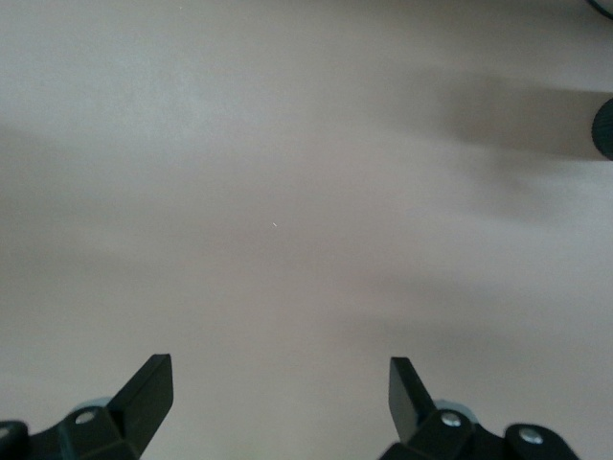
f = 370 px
the point at <257, 57> depth (from camera) ... 0.531 m
the point at <456, 91> depth (from camera) ... 0.532 m
the point at <113, 179> depth (from camera) ... 0.561 m
the point at <258, 356> depth (from camera) ... 0.599 m
the point at <49, 47> depth (from camera) ... 0.535 m
the point at <382, 423> depth (from camera) ... 0.612 m
the point at <578, 79> depth (from camera) ... 0.526 m
